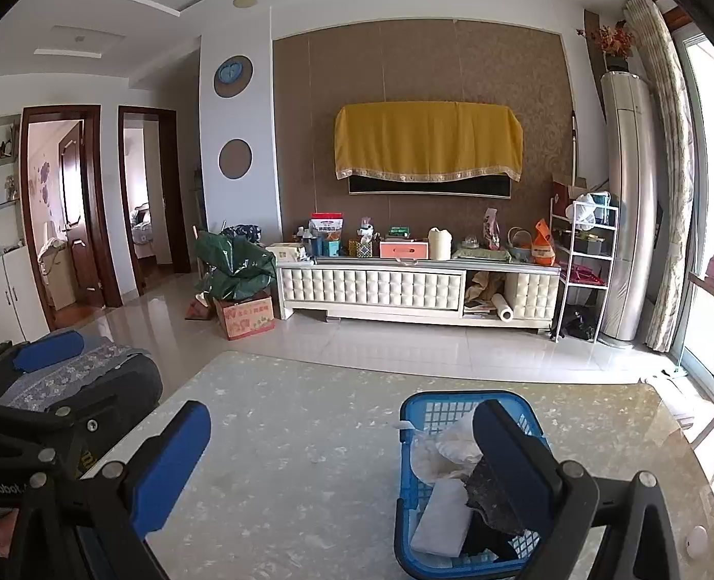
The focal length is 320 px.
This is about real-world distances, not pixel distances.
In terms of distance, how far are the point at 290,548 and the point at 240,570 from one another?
0.237 feet

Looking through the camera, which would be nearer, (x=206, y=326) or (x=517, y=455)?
(x=517, y=455)

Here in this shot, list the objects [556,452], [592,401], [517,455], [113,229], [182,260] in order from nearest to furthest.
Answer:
[517,455] → [556,452] → [592,401] → [113,229] → [182,260]

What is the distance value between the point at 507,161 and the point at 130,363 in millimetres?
1961

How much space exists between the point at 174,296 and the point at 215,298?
104.7 cm

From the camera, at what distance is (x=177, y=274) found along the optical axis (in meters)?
3.092

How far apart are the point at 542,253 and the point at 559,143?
0.733m

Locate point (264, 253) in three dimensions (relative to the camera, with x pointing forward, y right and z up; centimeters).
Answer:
(165.7, -50.5, 20.6)

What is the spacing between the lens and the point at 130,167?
8.680 feet

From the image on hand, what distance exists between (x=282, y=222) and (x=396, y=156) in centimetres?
87.9

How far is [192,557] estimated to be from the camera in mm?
242

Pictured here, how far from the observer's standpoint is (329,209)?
1.944m

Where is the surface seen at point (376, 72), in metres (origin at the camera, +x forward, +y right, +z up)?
(1.597, 0.136, 1.351)

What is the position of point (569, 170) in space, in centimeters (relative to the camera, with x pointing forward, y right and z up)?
(147.7, 128.6, 74.3)

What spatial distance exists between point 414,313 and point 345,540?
1466mm

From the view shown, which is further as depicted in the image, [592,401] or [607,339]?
[607,339]

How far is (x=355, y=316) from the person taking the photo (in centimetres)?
179.6

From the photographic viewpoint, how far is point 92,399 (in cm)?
10.1

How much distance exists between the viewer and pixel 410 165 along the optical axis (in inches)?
66.61

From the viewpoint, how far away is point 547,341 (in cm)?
152.2

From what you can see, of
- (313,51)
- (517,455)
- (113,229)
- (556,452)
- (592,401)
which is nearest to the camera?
(517,455)

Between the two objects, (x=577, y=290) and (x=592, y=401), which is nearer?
(x=592, y=401)

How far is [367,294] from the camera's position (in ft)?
5.746
